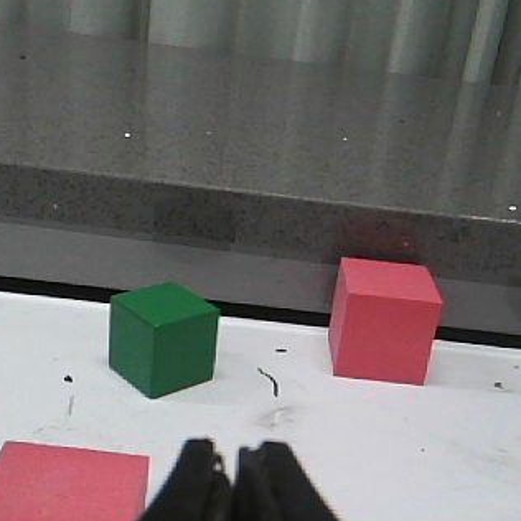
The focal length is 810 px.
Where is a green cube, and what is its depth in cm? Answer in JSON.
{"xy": [162, 325], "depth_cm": 45.6}
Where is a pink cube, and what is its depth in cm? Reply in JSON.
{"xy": [384, 302], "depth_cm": 49.7}
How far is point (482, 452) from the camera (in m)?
0.463
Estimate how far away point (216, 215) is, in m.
0.553
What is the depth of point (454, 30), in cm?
109.4
